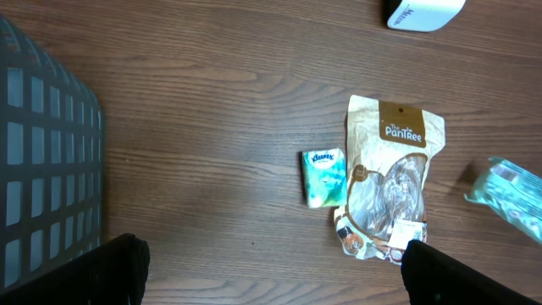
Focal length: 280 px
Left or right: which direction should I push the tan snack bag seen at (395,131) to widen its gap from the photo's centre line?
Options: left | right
right
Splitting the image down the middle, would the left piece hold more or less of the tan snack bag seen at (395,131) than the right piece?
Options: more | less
less
